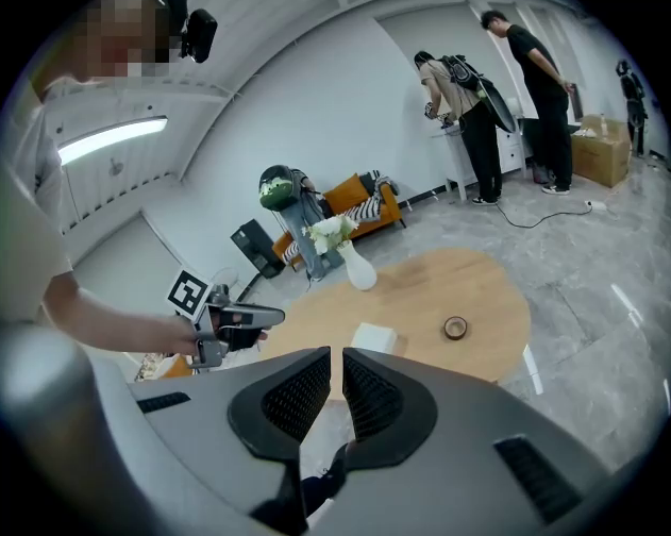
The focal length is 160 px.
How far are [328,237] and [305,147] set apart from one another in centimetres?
201.8

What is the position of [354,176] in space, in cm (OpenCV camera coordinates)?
(24.5, -117.7, 188.4)

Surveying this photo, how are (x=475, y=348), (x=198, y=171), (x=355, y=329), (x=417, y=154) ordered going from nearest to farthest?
(x=475, y=348), (x=355, y=329), (x=417, y=154), (x=198, y=171)

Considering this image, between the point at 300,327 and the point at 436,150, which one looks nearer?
the point at 300,327

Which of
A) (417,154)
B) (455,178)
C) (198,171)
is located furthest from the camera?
(198,171)

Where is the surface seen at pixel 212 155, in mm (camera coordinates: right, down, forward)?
(-2030, -1857, 1938)

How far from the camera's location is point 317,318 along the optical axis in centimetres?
65.2

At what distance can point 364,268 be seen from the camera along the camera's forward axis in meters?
0.573

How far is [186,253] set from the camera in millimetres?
2220

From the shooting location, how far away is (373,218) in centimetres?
159.8

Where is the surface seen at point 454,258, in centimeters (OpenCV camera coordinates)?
(41.3, -3.2, 48.4)

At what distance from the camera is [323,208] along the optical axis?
2.135 meters

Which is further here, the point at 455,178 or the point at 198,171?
the point at 198,171

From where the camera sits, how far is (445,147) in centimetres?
125.7

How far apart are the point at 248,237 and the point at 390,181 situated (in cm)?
220.8

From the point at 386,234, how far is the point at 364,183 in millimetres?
740

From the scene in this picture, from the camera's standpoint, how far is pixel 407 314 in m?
0.443

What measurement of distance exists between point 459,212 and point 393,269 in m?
1.387

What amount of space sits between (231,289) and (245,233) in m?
1.177

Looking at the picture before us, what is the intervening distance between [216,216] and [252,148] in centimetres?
151.9

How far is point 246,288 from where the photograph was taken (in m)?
3.005

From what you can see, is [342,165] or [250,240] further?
[250,240]

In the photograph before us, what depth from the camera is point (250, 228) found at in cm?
245.7
